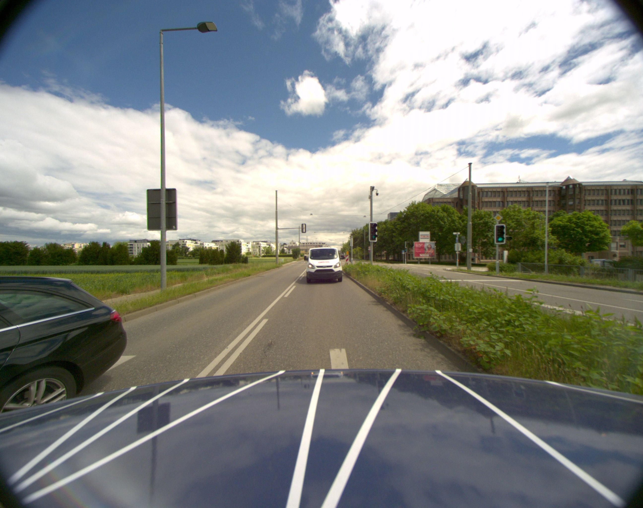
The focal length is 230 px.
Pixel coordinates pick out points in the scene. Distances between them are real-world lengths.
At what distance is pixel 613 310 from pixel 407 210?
5160 cm

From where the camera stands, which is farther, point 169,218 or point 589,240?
point 589,240

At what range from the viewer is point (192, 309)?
282 inches

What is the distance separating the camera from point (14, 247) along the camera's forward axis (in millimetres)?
46299

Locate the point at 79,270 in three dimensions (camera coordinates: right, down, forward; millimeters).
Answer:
(-35366, 2011, 32865)

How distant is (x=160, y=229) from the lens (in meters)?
8.43

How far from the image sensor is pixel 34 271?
1299 inches

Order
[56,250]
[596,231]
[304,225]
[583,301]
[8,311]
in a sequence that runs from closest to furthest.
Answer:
[8,311]
[583,301]
[304,225]
[596,231]
[56,250]

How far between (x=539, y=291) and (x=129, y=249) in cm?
6244

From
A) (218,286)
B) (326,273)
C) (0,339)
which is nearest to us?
(0,339)

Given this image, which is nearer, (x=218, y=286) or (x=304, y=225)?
(x=218, y=286)

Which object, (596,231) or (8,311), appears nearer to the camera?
(8,311)

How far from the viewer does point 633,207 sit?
6561 centimetres

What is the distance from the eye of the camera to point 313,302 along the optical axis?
7880 millimetres

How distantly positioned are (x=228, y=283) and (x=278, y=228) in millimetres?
21172

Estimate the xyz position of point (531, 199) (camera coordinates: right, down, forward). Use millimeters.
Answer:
(61549, -16673, 66431)

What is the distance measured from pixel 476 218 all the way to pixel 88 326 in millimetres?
49077

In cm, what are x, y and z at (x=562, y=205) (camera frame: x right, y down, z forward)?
(6995, -1503, 6587)

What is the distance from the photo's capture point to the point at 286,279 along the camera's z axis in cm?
1511

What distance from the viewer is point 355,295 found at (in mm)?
8829

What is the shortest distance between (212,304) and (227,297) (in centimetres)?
137

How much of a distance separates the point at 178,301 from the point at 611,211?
108 metres

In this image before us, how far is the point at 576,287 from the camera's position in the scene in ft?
33.1
